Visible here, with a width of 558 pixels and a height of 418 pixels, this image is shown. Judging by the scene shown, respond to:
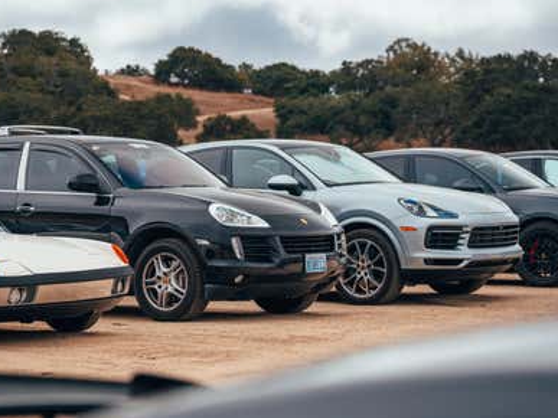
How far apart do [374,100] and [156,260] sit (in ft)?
143

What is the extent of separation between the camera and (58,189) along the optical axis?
40.7 feet

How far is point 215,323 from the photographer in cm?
1156

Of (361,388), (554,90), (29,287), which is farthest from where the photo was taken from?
(554,90)

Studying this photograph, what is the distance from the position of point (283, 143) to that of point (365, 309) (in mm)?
2314

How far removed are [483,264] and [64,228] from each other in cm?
408

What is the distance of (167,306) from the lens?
38.3ft

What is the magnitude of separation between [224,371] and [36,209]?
4404mm

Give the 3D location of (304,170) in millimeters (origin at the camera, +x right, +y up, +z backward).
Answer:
(261, 386, -14019)

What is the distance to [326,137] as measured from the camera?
2103 inches

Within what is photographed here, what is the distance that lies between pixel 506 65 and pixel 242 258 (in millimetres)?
44919

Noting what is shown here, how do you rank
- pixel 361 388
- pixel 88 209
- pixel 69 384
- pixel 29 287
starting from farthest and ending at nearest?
1. pixel 88 209
2. pixel 29 287
3. pixel 69 384
4. pixel 361 388

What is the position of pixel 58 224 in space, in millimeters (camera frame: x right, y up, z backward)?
(-1967, -135, -12293)

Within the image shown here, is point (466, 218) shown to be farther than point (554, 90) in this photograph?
No

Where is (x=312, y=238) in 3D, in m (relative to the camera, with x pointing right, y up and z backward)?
(0.29, -0.26, -12.02)

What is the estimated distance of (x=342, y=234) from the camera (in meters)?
12.5

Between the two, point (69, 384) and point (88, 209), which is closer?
point (69, 384)

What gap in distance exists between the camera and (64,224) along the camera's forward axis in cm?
1228

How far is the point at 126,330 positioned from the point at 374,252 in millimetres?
3257

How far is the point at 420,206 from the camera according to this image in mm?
13322

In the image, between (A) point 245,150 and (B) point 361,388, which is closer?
(B) point 361,388

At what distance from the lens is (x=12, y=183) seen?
41.4 feet

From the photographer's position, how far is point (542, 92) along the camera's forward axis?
46634mm
